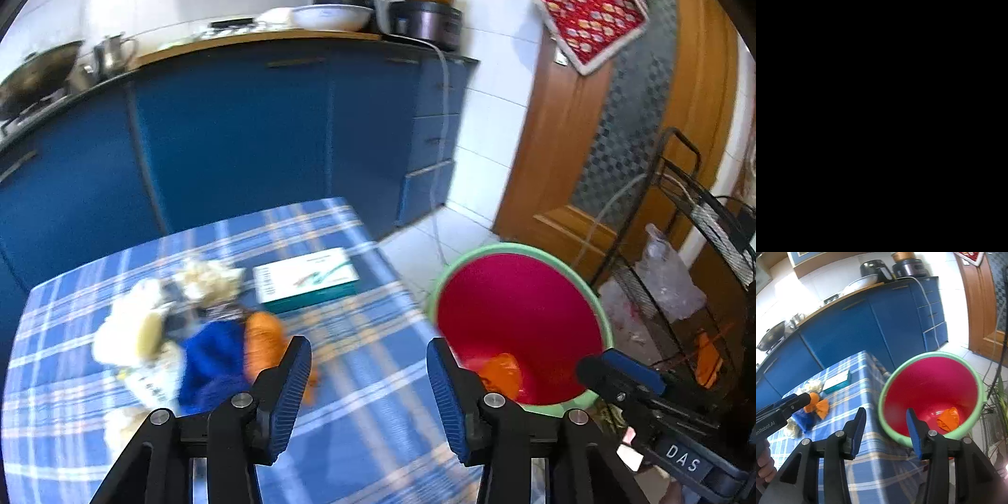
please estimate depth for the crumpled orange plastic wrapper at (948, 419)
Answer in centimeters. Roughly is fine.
Approx. 36 cm
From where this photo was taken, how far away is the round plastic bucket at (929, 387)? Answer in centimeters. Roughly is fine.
Approx. 37 cm
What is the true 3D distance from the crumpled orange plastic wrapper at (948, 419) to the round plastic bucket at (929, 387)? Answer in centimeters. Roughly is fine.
Approx. 14 cm
